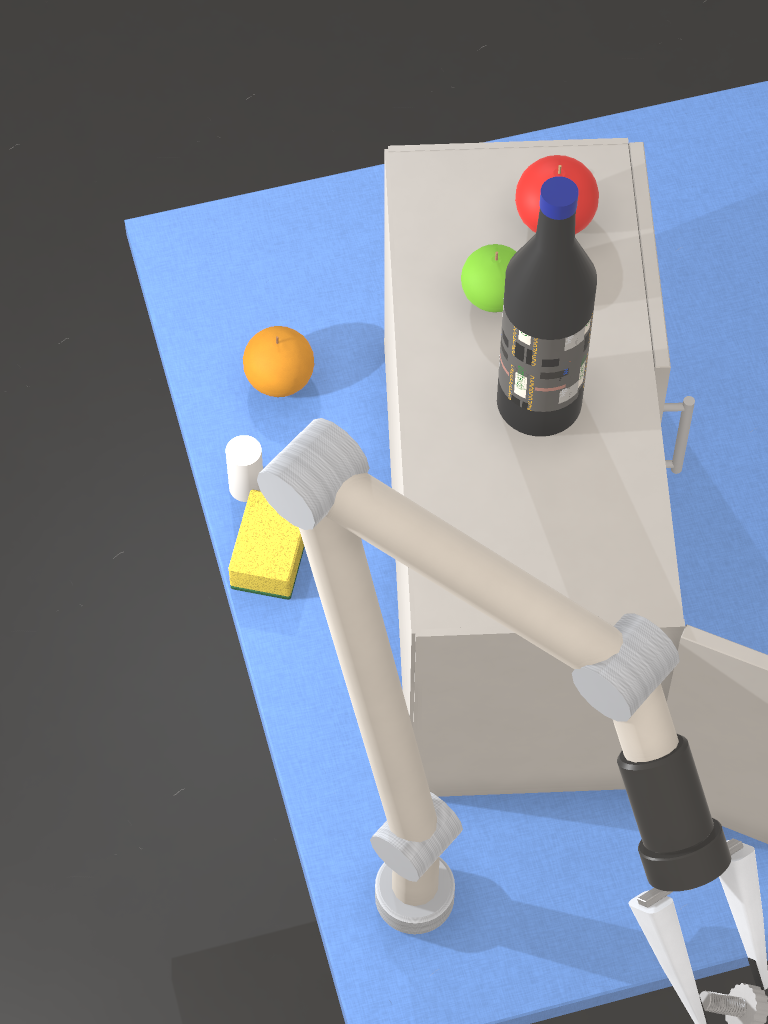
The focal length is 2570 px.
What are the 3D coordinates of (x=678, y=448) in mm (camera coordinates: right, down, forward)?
(283, -61, 2471)

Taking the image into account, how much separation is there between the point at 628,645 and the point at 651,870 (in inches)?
7.31

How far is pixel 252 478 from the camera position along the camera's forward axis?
101.43 inches

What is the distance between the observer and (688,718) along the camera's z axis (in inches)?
89.71

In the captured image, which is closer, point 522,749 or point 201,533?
point 522,749

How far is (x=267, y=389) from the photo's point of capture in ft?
8.660

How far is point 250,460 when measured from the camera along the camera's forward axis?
2.555 meters

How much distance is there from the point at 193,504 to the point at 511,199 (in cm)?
126.6

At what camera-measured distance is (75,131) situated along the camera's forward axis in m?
3.910

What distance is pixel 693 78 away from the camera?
396.4 cm

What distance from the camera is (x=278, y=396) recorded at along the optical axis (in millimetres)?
2652

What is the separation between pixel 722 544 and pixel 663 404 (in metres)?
0.277

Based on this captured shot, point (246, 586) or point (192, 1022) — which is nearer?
point (246, 586)

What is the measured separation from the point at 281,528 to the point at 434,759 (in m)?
0.312

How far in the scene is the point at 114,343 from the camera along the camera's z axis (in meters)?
3.711

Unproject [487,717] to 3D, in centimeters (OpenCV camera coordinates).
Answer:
(9.3, 18.4, 230.3)

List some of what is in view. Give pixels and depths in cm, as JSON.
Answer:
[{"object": "sponge", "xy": [265, 551], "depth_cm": 253.6}, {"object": "bolt", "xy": [738, 1004], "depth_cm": 203.0}]
